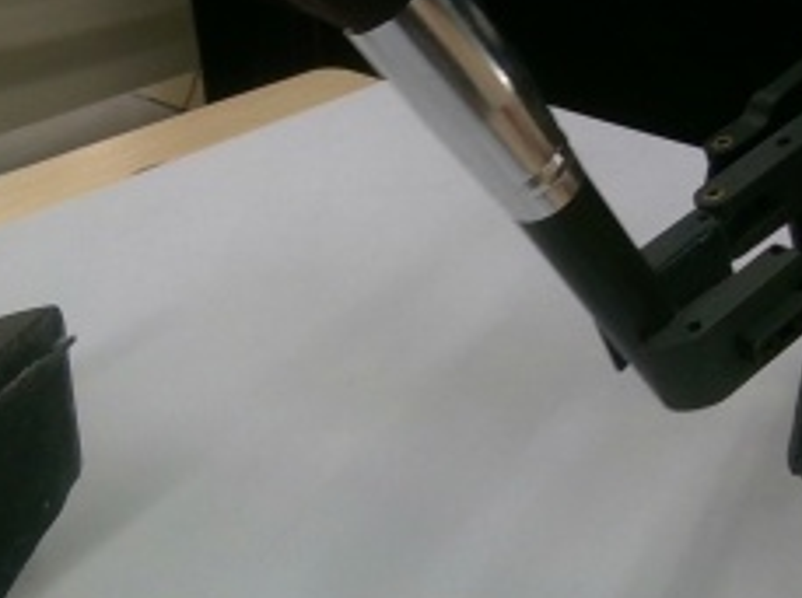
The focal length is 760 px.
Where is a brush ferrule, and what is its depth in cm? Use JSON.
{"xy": [436, 47], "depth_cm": 12.3}
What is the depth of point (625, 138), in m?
0.521
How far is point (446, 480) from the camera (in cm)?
26.8
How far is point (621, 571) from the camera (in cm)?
23.9
